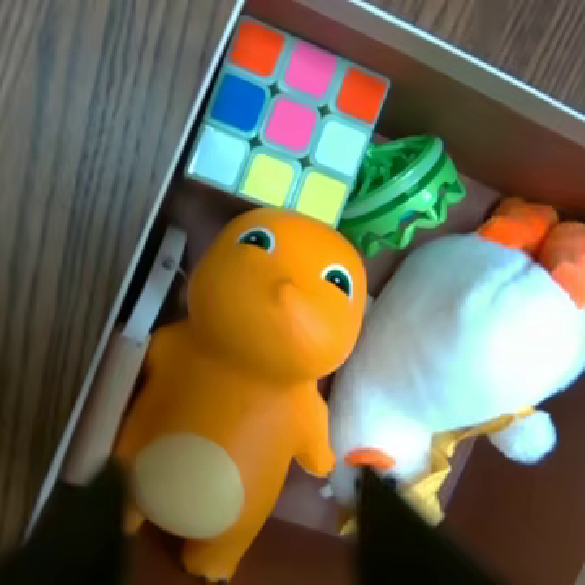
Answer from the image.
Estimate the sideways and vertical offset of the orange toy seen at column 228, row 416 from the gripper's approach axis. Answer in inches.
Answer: left 0.2 inches / down 1.6 inches
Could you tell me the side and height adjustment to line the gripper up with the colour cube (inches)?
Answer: right 0.6 inches / up 1.6 inches
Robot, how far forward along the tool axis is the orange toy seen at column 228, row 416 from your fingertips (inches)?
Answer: 2.6 inches
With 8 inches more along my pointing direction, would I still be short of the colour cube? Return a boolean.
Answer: false
